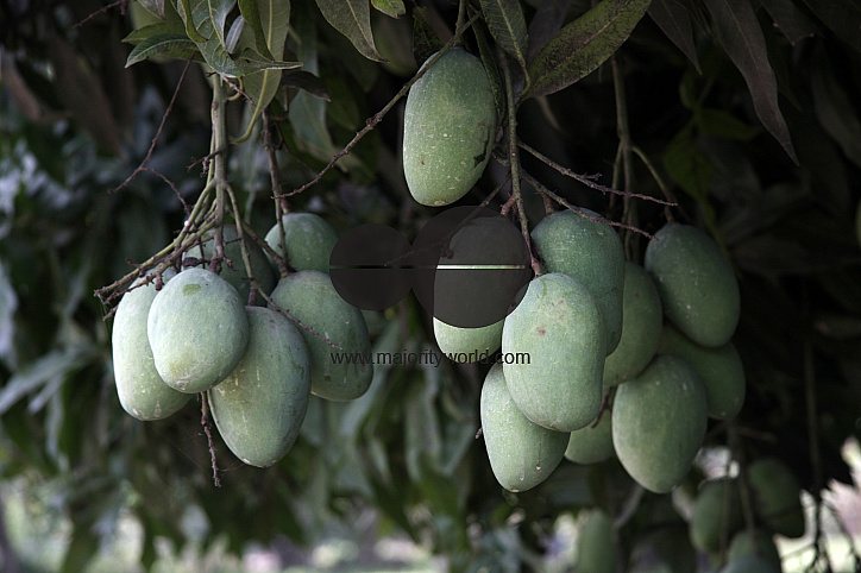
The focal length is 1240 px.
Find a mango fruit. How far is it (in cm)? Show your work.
Pixel: (264, 391)
Opposite edges: (250, 464), (280, 313)
Apparent span = √((280 − 250)² + (464 − 313)²) = 154 px
Actual span ≈ 10.5 cm
Distance = focal length × actual span ÷ apparent span = 1240 × 10.5 ÷ 154 = 84.5 cm
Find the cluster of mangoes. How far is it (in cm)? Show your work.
Pixel: (243, 339)
Opposite edges: (114, 372), (357, 310)
Apparent span = √((357 − 114)² + (372 − 310)²) = 251 px
Actual span ≈ 17.2 cm
Distance = focal length × actual span ÷ apparent span = 1240 × 17.2 ÷ 251 = 85.0 cm
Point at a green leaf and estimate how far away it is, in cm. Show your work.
Pixel: (163, 48)
Opposite edges: (129, 54), (194, 43)
Apparent span = √((194 − 129)² + (54 − 43)²) = 66 px
Actual span ≈ 4.9 cm
Distance = focal length × actual span ÷ apparent span = 1240 × 4.9 ÷ 66 = 92.1 cm
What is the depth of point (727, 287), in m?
1.016
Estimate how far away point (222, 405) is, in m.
0.851
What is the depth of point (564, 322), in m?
0.790
